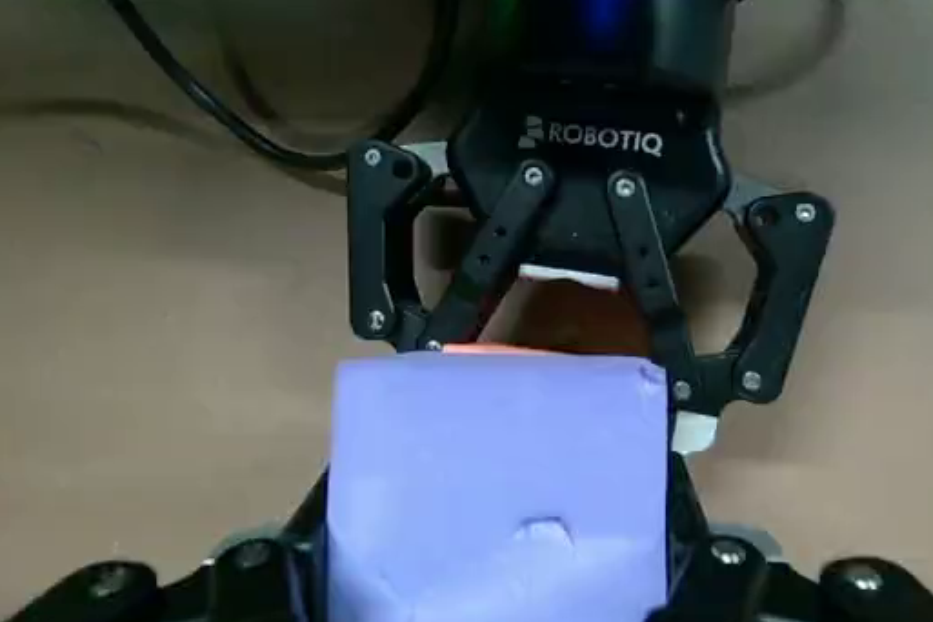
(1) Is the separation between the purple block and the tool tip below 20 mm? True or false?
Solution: False.
